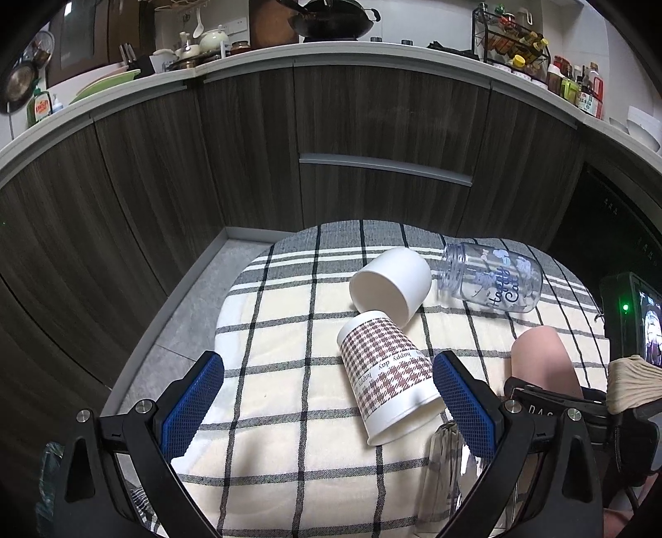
Prompt: I'd like the distance from the camera to the spot at pixel (259, 206).
A: 100.0 centimetres
B: 41.5 centimetres
C: 64.4 centimetres
Response: A

Prompt: How far do you reckon the spot at pixel (247, 124) is from the spot at pixel (329, 291)?
A: 37.1 centimetres
B: 78.0 centimetres
C: 25.6 centimetres
D: 53.8 centimetres
Response: B

Prompt: From the camera's point of view, how much farther is the spot at pixel (247, 124) than the spot at pixel (539, 313)?
A: 22.7 centimetres
B: 48.9 centimetres
C: 104.9 centimetres
Response: B

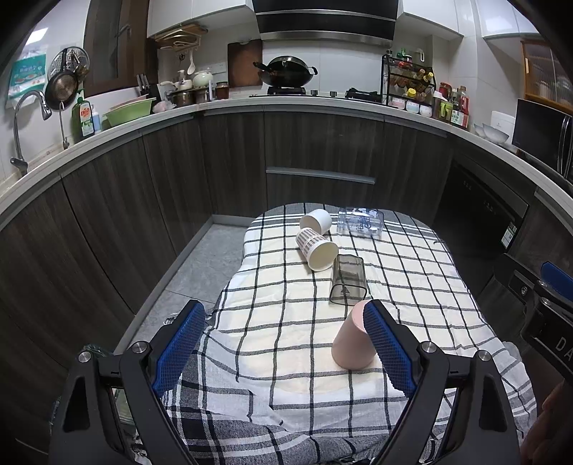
Prompt: I'd like the distance from the camera to the spot at pixel (306, 225).
A: 56.0 centimetres
B: 98.8 centimetres
Response: A

Prompt: How far do you reckon the spot at pixel (186, 94) is from the spot at pixel (306, 225)?
A: 152.3 centimetres
B: 75.0 centimetres
C: 37.0 centimetres
D: 309.2 centimetres
Response: A

Prompt: From the camera's point of view, how much farther is the spot at pixel (307, 119) than the spot at pixel (271, 399)?
A: 70.2 centimetres
B: 195.1 centimetres
C: 117.0 centimetres
Response: A

